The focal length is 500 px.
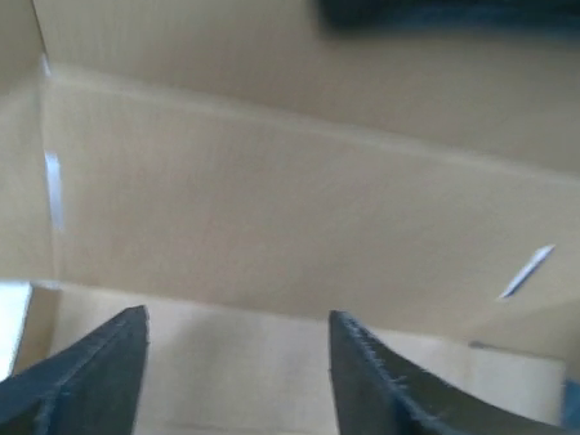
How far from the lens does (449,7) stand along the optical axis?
10.4cm

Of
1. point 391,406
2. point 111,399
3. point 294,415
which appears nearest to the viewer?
point 391,406

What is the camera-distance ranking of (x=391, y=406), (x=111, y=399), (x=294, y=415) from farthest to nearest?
(x=294, y=415), (x=111, y=399), (x=391, y=406)

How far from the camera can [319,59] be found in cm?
12.1

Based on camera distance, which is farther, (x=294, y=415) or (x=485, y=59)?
(x=294, y=415)

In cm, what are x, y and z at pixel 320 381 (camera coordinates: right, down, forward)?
(1.4, 7.5, 22.6)

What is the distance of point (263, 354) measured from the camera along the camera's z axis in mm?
222

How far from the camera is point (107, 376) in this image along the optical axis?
0.350 ft

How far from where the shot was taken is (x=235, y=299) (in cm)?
21.9

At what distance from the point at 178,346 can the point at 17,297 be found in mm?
69

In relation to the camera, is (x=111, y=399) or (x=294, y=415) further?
(x=294, y=415)

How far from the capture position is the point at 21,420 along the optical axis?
70 millimetres

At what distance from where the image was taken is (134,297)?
0.700 feet

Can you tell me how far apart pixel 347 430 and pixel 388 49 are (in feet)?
0.292

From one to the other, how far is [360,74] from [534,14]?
0.124 ft

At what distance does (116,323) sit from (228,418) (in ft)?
0.341

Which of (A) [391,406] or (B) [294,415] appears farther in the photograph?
(B) [294,415]

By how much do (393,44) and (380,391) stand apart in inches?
2.95

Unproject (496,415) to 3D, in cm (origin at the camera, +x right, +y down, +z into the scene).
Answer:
(3.2, 3.0, 7.7)

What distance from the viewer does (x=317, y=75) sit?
0.125 m

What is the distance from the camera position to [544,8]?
0.328ft

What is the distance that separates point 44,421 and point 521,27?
11.5cm

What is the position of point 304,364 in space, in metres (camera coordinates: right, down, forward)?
(0.007, 0.067, 0.226)
